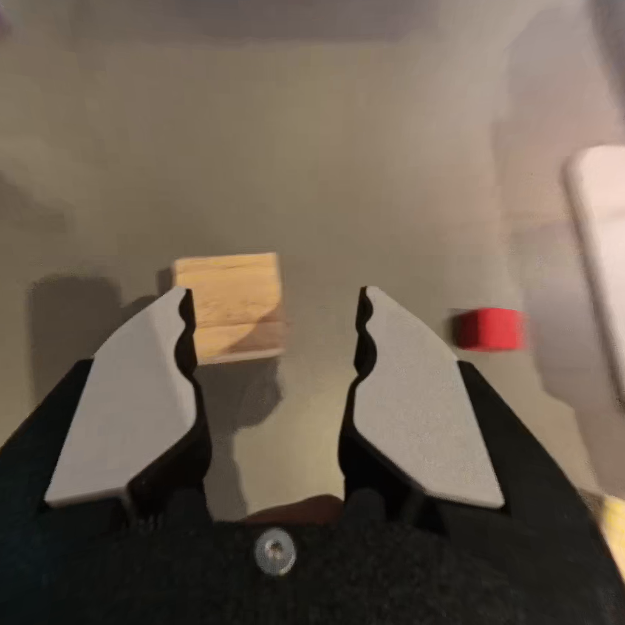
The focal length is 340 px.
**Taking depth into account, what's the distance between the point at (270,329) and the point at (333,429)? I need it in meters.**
That's roughly 0.09 m.

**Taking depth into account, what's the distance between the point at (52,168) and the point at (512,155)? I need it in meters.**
That's roughly 0.34 m.

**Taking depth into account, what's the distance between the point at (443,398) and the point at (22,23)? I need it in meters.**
That's roughly 0.35 m.

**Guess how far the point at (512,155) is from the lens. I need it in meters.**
The depth is 0.29 m.

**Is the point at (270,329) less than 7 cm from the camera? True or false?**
False

